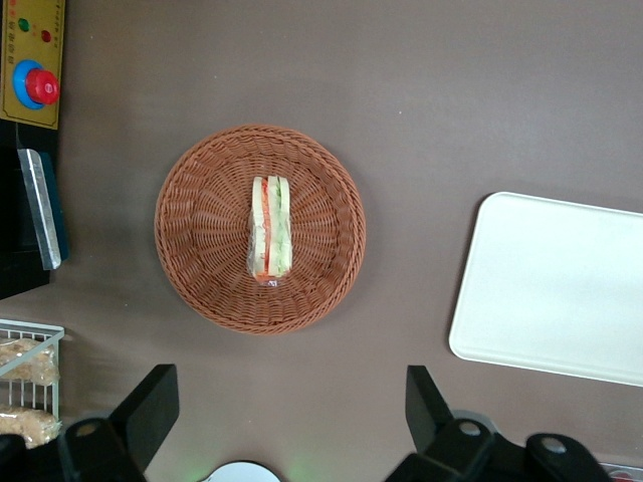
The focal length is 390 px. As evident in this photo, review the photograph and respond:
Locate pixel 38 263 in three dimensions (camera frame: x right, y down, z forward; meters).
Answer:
(-0.404, 0.025, 0.548)

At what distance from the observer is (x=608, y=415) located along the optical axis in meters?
0.623

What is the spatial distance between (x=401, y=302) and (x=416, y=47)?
1.209ft

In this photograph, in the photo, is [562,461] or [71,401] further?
[71,401]

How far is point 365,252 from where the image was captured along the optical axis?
0.591 metres

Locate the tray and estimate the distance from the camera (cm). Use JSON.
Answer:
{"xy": [553, 286], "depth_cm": 58.8}

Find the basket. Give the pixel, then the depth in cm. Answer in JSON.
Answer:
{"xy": [202, 252], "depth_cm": 59.0}

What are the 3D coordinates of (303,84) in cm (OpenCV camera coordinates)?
(-2.9, -22.8, 55.0)

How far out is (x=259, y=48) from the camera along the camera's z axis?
54.3cm

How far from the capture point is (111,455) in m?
0.091

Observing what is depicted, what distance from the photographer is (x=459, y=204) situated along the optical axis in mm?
573

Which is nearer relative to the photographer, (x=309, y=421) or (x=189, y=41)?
(x=189, y=41)

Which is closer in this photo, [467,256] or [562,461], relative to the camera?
[562,461]

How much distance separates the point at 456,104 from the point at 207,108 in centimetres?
35.5

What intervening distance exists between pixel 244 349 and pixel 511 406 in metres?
0.441

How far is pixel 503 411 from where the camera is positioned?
2.061 ft

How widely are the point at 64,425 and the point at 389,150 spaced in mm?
696

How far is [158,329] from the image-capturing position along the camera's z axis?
2.040 feet

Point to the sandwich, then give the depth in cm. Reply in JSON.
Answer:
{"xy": [269, 227], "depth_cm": 50.4}

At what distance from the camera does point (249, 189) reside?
560 millimetres
